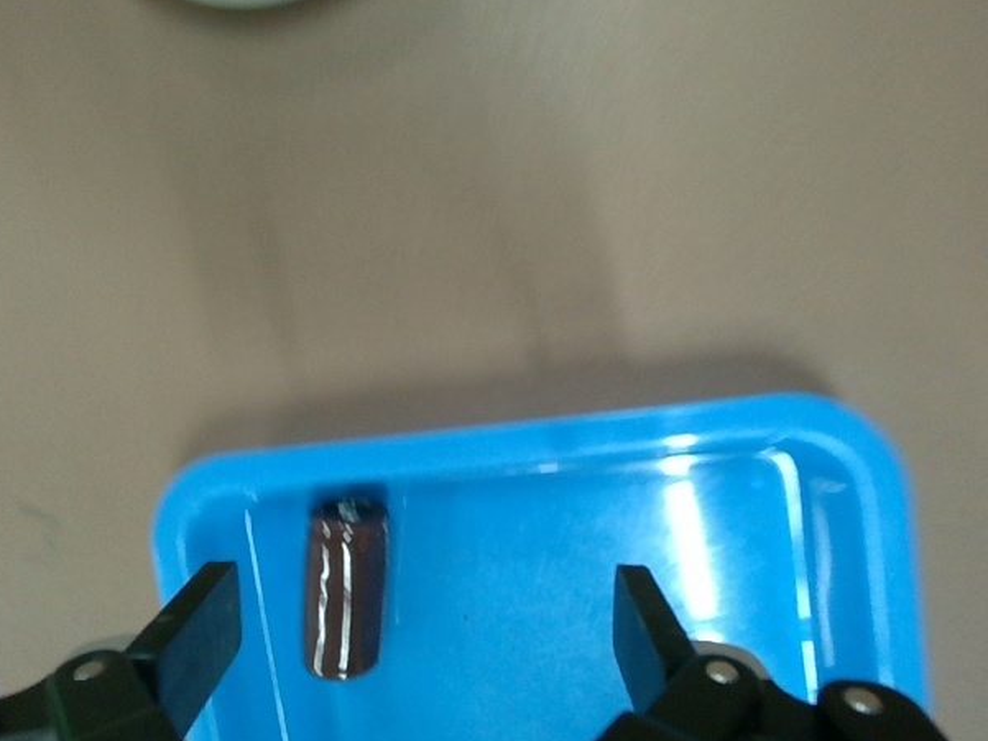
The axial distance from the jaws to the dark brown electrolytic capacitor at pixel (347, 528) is 5.5 cm.
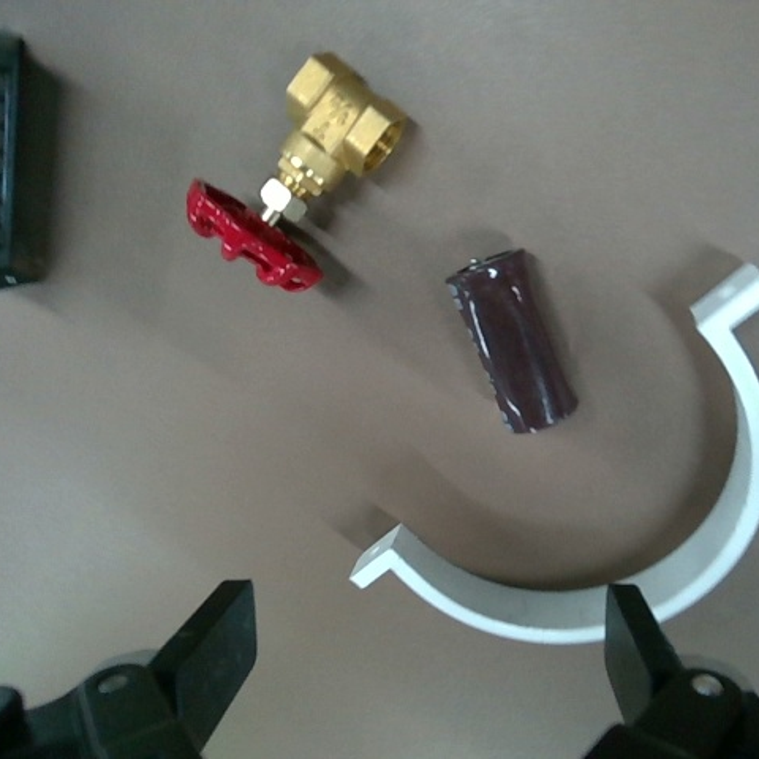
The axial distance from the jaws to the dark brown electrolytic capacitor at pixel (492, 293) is 5.9 cm.
